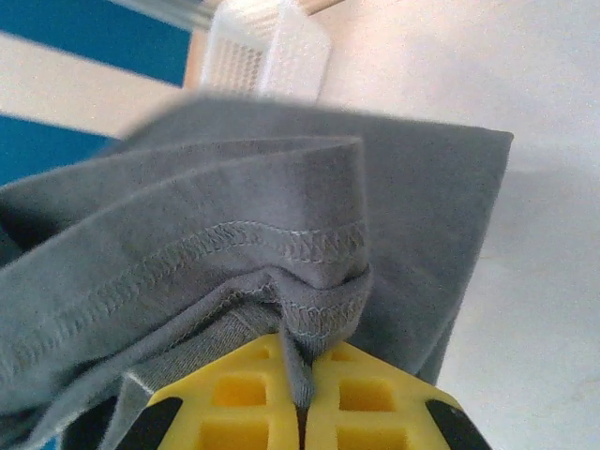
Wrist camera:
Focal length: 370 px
depth of the surface at <48, 278> (cm):
9.1
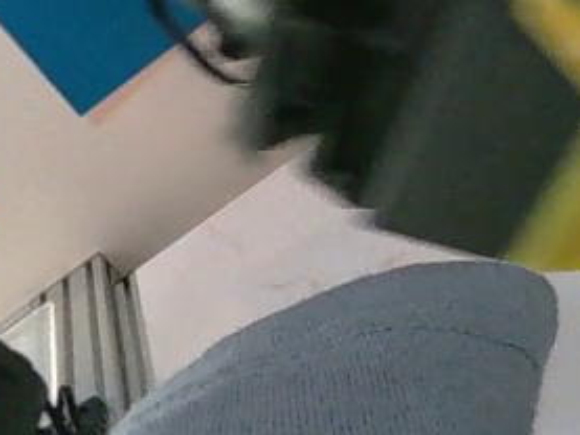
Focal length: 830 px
depth of the surface at <526, 103> (cm):
15.4
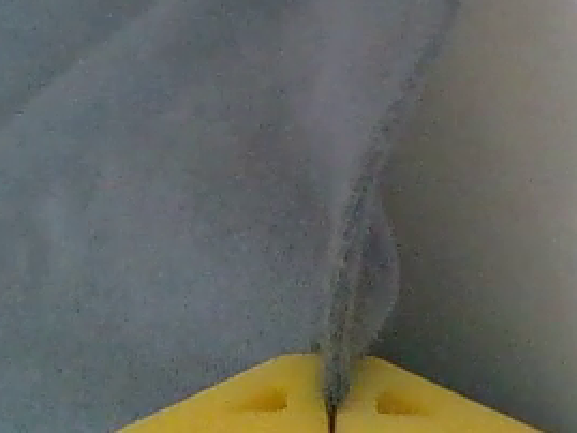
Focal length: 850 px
depth of the surface at <354, 136> (cm):
15.8
